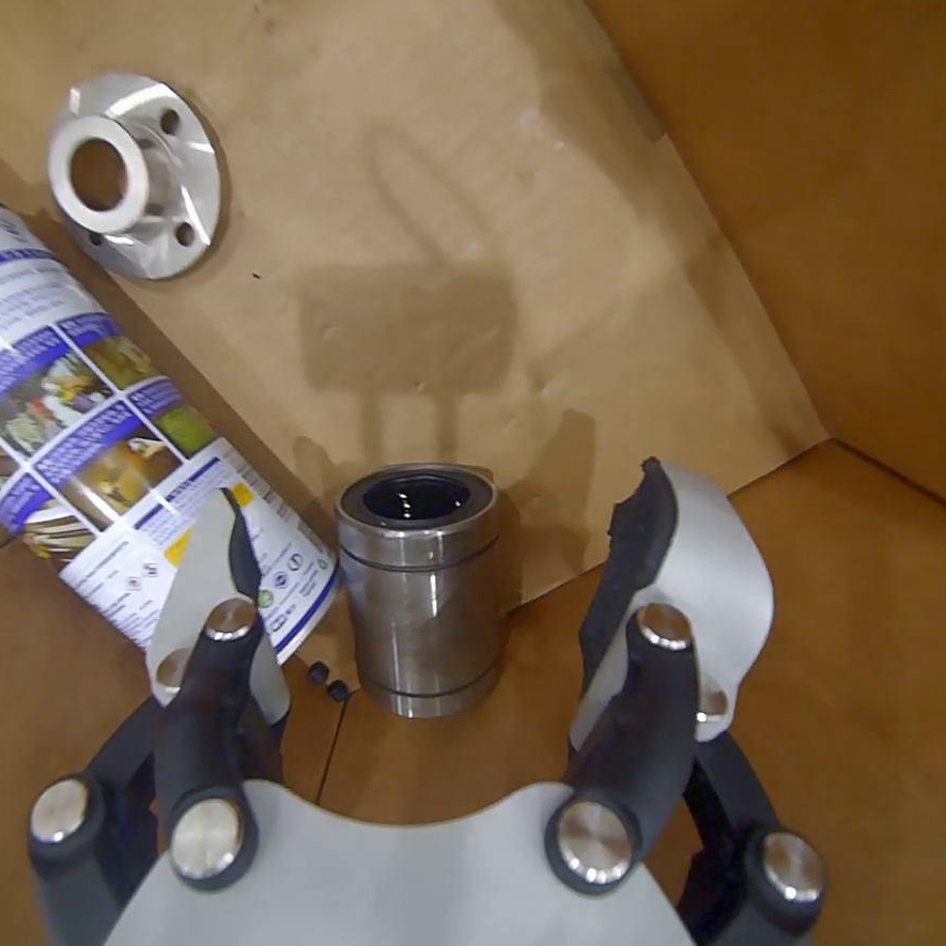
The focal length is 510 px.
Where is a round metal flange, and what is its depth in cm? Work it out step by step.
Location: (158, 223)
Edges: (134, 74), (134, 277)
Apparent span = 277 - 74 = 203 px
Physical span ≈ 5.6 cm
Depth = focal length * physical span / apparent span = 510 * 5.6 / 203 = 14.1 cm
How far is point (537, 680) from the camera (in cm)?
17.3
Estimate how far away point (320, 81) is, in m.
0.137
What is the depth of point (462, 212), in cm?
14.7
